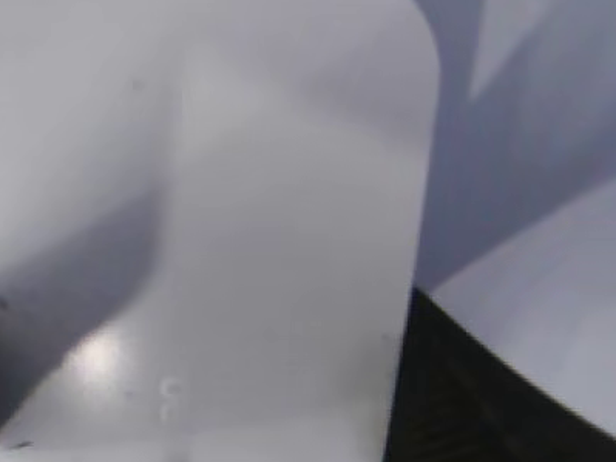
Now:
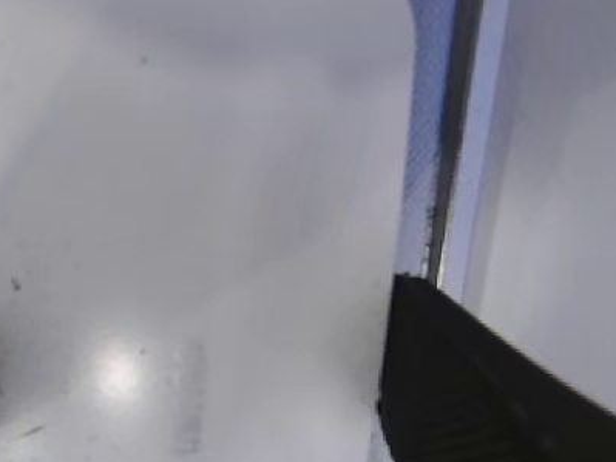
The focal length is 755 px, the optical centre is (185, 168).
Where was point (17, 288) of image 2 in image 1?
moved
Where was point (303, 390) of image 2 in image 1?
out of view
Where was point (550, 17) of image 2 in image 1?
out of view
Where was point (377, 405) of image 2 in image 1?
on the gripper
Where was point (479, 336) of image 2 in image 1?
on the gripper
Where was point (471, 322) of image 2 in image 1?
on the gripper
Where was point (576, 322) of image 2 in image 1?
out of view
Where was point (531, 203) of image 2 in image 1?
out of view
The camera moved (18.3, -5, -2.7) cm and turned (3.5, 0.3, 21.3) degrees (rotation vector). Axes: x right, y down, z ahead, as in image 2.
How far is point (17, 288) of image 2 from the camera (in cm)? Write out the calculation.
Match in image 1: it moved, so can't triangulate
Depth by eye: about 11.2 cm
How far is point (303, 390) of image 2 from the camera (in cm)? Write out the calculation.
Match in image 1: out of view, so can't triangulate
Depth by eye: about 12.0 cm
